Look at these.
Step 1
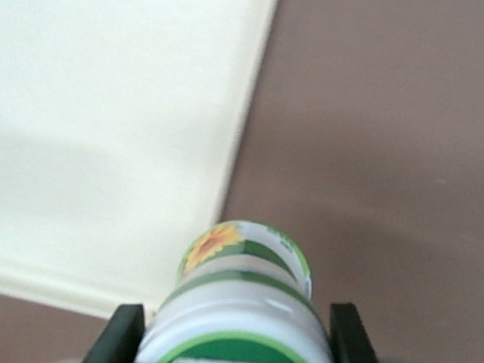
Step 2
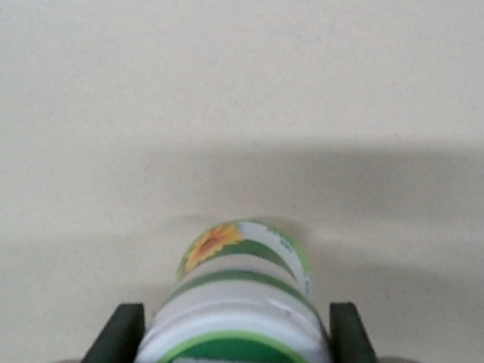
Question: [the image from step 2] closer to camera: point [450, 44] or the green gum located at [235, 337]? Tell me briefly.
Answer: It looks like the green gum located at [235, 337] is nearer.

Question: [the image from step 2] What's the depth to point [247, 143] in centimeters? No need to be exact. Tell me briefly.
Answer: Approximately 22 centimeters.

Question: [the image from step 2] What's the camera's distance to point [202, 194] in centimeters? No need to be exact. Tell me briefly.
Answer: I'd estimate 23 centimeters.

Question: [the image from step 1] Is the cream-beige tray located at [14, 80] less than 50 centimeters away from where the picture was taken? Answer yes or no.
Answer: Yes.

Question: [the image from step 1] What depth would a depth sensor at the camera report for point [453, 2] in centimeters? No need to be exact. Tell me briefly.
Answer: I'd say 31 centimeters.

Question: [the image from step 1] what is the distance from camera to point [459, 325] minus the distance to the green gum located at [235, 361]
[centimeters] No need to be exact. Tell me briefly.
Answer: The gap is 25 centimeters.

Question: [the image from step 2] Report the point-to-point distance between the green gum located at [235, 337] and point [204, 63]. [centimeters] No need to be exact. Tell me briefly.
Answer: I get 12 centimeters.

